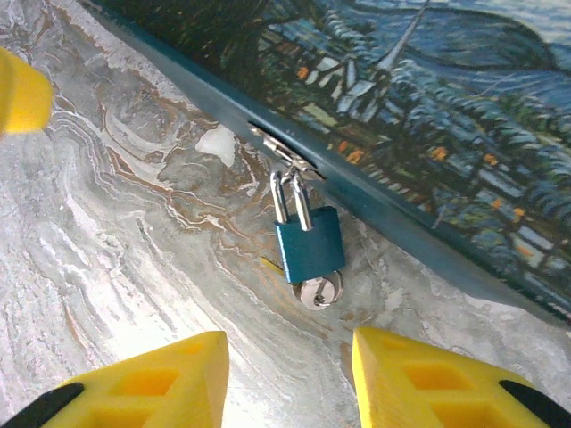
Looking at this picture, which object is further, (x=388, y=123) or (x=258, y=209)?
(x=258, y=209)

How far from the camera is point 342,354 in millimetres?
141

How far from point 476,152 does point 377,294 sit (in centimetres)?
8.4

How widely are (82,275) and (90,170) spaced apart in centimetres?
5.3

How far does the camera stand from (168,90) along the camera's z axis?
17.6 centimetres

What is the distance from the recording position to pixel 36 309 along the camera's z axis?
0.563 ft

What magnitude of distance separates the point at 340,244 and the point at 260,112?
0.073 m

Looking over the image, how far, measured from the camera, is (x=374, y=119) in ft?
0.251

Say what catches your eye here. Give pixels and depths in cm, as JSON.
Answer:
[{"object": "silver key", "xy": [319, 290], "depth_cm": 14.6}, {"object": "small blue padlock", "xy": [310, 241], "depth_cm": 13.2}, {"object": "starry-night painting", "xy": [428, 107], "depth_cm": 7.5}]

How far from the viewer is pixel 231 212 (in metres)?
0.160

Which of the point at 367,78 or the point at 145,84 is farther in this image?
the point at 145,84

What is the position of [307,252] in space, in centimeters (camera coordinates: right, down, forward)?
(0.8, 1.5, 13.3)

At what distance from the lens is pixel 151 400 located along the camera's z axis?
60 millimetres

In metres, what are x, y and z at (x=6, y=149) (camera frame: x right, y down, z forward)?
(-0.155, -0.036, 0.191)

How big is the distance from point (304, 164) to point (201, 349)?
0.053 meters

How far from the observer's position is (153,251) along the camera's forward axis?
164mm

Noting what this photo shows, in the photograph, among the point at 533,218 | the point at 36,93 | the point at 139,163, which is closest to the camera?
the point at 533,218

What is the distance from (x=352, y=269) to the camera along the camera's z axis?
5.73 inches
